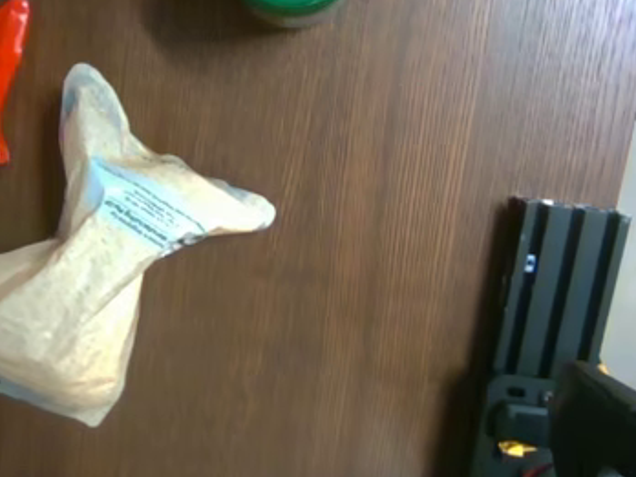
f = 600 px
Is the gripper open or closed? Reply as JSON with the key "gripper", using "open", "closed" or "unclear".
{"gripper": "unclear"}
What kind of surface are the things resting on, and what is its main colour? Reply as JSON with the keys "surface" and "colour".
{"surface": "wood-grain tabletop", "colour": "brown"}
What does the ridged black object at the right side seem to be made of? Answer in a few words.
Probably metal or hard plastic
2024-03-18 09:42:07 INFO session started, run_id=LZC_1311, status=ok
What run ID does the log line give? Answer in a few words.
LZC_1311
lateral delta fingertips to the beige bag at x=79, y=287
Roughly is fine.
0.09 meters left
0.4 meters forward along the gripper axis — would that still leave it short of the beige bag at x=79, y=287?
Nope
